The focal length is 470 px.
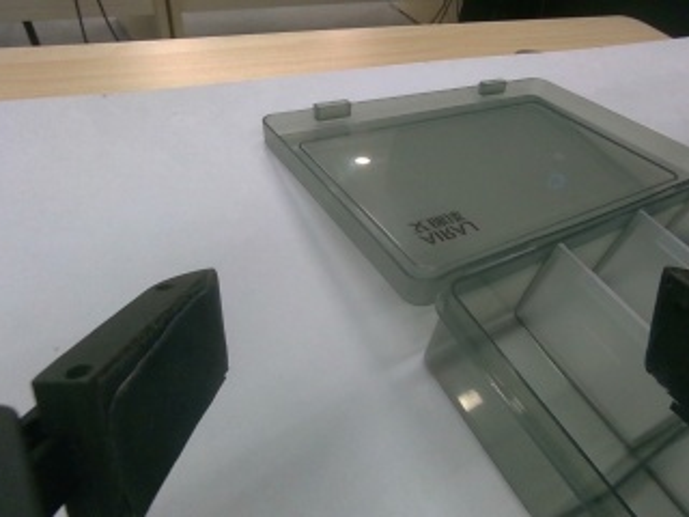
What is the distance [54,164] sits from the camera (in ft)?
0.69

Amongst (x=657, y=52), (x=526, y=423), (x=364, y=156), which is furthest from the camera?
(x=657, y=52)

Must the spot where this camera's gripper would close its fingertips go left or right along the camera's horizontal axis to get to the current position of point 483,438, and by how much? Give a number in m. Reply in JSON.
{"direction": "right", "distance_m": 0.023}

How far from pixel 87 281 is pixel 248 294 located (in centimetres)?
5.5

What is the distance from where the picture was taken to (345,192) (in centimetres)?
20.8

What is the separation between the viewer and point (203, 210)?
0.663ft

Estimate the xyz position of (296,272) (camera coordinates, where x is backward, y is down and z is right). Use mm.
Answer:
(-185, 5, -18)

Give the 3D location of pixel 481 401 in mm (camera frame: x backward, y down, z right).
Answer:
(-140, 44, 42)

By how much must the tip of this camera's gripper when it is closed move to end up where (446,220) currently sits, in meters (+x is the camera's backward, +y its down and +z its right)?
(-0.095, -0.025, 0.026)

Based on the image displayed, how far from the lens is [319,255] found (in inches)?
7.58

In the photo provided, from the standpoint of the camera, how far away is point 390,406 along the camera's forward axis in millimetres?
152

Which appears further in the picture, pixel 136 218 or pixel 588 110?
pixel 588 110

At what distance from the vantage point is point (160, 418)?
75mm

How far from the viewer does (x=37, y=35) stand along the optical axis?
1.45 metres

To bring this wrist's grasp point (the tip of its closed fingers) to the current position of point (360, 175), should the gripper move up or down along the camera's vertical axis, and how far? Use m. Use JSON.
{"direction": "up", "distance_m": 0.047}

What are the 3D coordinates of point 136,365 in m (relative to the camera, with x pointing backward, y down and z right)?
(-0.068, 0.015, -0.029)

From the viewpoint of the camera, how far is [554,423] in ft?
0.36

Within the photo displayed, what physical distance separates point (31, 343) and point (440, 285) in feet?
0.42

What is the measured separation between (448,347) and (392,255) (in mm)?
39

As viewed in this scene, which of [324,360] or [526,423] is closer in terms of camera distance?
[526,423]

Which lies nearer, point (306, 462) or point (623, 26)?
point (306, 462)

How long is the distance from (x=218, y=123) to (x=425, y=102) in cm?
11.8

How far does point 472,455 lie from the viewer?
14.3 centimetres

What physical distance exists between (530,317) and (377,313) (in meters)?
0.06

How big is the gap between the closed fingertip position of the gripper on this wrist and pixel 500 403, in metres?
0.05

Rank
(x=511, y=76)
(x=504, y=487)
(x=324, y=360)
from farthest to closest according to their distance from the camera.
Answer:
(x=511, y=76) > (x=324, y=360) > (x=504, y=487)

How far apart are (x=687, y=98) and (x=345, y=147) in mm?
312
